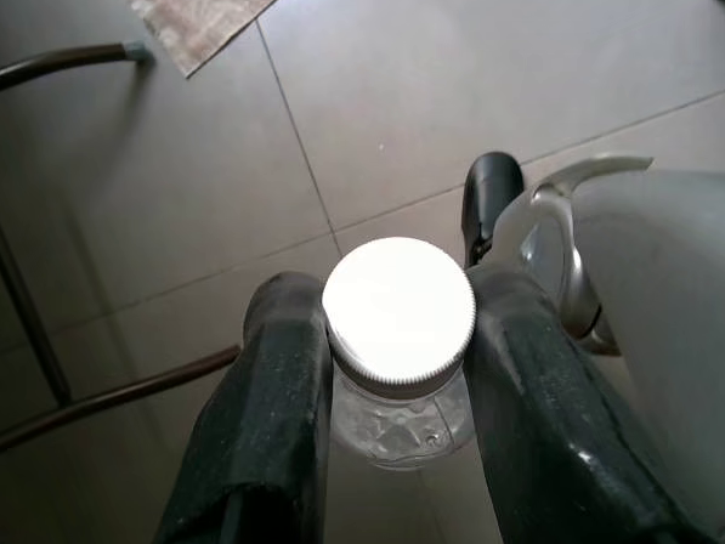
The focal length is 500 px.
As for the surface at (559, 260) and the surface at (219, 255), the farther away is the surface at (219, 255).
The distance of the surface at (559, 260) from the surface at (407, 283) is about 178 mm.
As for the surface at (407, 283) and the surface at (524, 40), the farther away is the surface at (524, 40).
